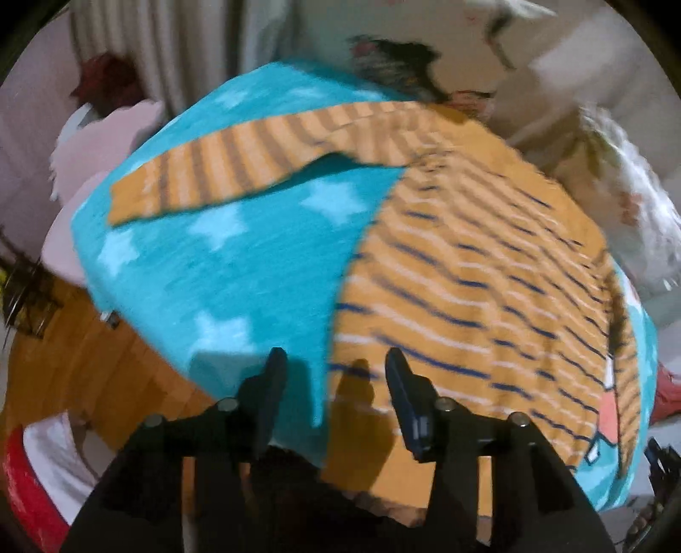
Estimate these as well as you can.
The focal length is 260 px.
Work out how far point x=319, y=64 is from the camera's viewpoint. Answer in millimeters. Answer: 351 mm
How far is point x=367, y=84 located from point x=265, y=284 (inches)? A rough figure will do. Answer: 15 in
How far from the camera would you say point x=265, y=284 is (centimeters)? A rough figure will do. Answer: 19 cm
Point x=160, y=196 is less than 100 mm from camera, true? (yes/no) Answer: no
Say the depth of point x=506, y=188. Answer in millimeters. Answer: 276 mm
